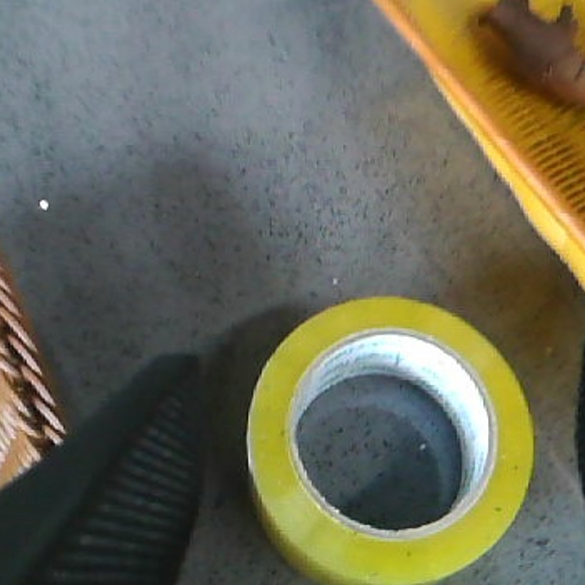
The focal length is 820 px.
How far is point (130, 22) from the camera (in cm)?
47.7
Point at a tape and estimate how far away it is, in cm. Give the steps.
Location: (409, 340)
Endpoints: (249, 448), (532, 448)
Size in pixels = 532 - 249 = 283 px
Actual size ~ 11.0 cm
Depth = focal length * actual size / size in pixels = 820 * 11.0 / 283 = 31.9 cm
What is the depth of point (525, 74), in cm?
47.6
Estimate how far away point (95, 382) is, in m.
0.36
